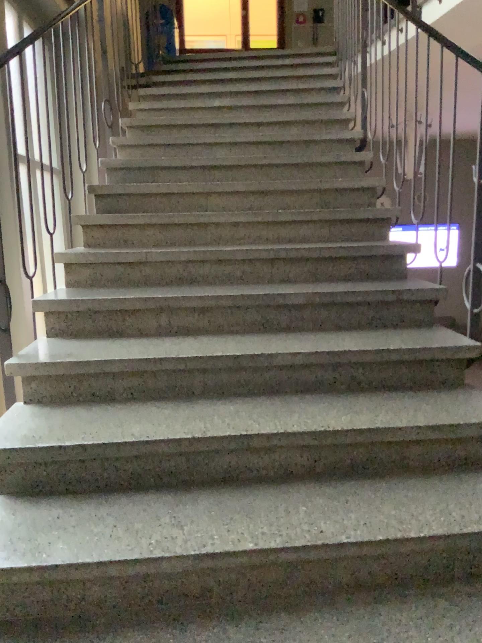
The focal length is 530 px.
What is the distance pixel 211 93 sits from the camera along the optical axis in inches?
165

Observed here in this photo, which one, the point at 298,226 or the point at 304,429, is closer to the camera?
the point at 304,429

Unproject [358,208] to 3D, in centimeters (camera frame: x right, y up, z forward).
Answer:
(62, 55, 274)

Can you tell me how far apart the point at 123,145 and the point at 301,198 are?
1346 millimetres

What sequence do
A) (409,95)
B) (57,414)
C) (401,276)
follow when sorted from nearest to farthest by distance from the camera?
(57,414)
(401,276)
(409,95)

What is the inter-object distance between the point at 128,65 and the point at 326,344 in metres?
3.21

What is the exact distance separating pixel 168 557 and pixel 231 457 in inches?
14.6

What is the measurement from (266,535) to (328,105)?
3.38m

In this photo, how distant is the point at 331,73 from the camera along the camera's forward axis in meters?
4.30

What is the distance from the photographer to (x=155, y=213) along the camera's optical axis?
272 cm

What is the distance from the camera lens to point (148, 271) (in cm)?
238

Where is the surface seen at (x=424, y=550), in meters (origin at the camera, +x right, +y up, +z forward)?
(0.46, -0.59, 1.32)

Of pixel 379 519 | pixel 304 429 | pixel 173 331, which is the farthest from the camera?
pixel 173 331

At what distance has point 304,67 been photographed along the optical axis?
4434 millimetres

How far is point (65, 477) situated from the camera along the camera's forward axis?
1.52 metres

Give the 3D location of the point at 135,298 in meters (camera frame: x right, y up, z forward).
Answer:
(-0.41, 0.06, 2.10)

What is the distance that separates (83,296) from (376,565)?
144 centimetres

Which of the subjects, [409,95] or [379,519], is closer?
[379,519]

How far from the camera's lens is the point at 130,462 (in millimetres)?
1529

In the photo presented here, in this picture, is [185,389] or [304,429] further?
[185,389]

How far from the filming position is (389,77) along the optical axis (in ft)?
9.12

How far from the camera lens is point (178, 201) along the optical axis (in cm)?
285

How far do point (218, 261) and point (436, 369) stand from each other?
1034 mm
